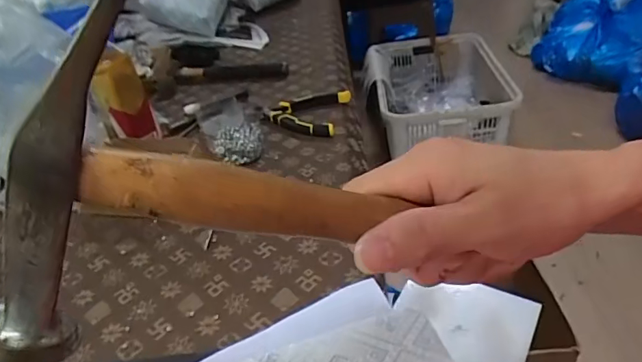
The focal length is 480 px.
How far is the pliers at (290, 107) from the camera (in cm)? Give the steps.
Edge pixels: (262, 117), (350, 101)
Actual size across the view ~ 13.7 cm
Size in pixels = sqrt((350 - 262)**2 + (117 - 101)**2) = 89 px
Depth = focal length * actual size / size in pixels = 480 * 13.7 / 89 = 73.9 cm
